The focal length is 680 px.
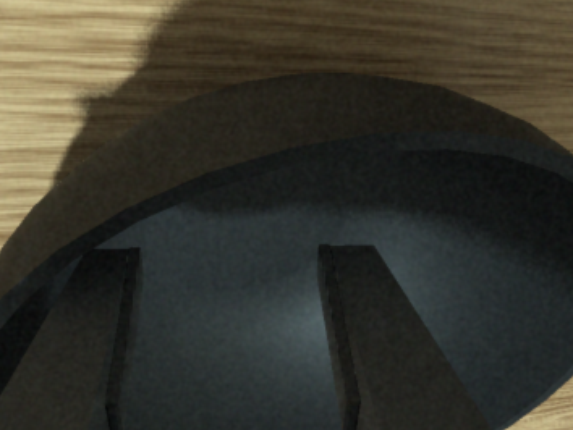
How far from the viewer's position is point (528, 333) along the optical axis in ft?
0.524

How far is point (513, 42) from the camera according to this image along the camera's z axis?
144 millimetres

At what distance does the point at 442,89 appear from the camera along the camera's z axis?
0.105m

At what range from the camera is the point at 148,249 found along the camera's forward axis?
0.153 metres

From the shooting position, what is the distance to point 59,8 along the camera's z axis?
4.29 inches

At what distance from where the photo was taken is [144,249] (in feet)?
0.501

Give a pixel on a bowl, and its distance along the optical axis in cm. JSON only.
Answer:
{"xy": [253, 286], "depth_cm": 17.4}
